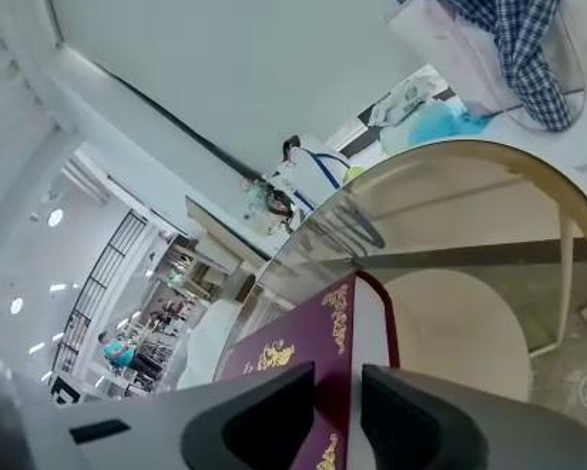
the spot at [312, 103] camera range: 66 cm
the spot at [242, 150] range from camera: 118 cm
Euclidean distance the spot at [312, 103] to the spot at [175, 110]: 97 cm
further back: the spot at [389, 130] or the spot at [175, 110]: the spot at [175, 110]
distance the spot at [389, 130] to the spot at [231, 265]: 244 cm
